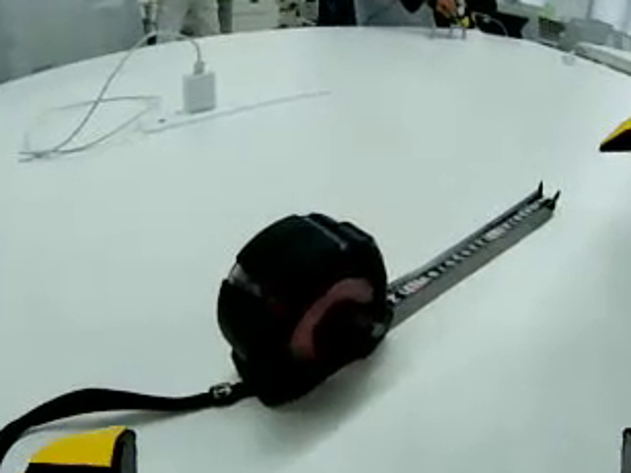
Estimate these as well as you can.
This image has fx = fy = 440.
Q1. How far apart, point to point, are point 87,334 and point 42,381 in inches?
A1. 1.8 in

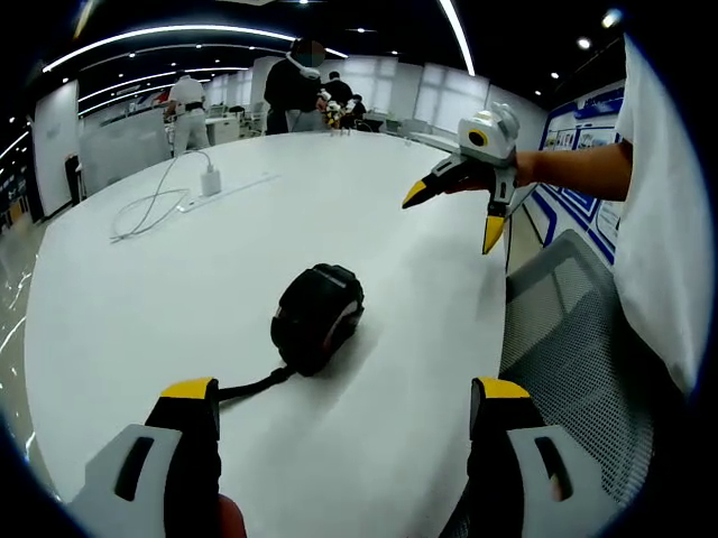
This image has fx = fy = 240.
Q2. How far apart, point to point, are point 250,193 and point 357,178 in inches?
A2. 11.9 in

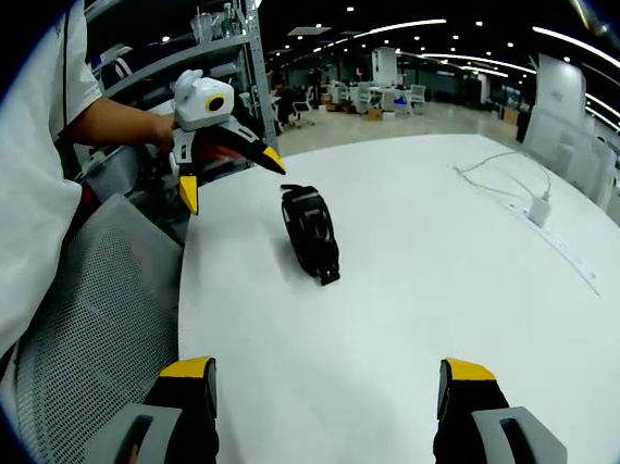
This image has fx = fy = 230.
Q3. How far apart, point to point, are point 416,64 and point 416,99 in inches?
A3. 45.4 in

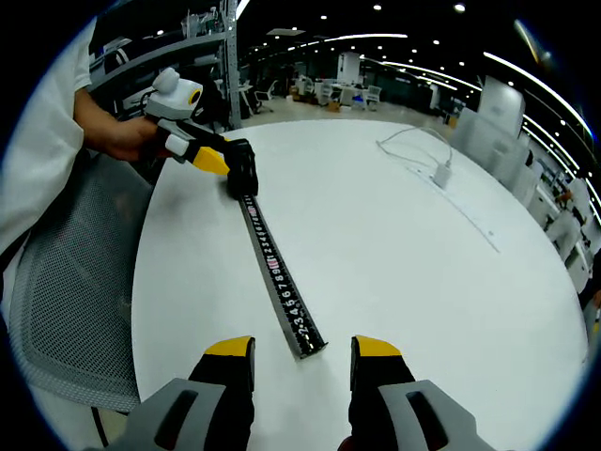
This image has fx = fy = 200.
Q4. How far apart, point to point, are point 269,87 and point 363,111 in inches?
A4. 86.5 in

